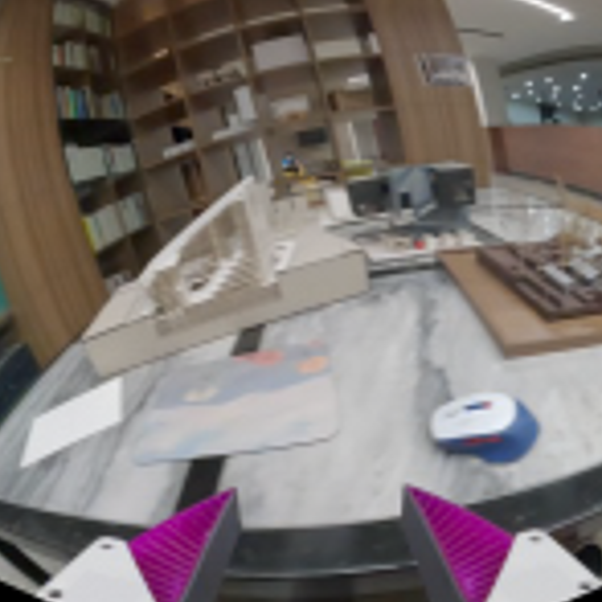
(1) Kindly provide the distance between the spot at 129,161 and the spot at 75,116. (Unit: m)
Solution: 0.741 m
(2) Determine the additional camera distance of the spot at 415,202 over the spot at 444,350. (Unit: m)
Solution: 0.379 m
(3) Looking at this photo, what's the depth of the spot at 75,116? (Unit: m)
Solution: 1.863 m
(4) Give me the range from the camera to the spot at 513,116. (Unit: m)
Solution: 5.487 m
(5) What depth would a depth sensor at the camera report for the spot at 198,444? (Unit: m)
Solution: 0.378 m
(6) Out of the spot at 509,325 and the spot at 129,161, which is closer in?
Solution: The spot at 509,325
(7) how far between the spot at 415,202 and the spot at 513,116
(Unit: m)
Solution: 7.077 m
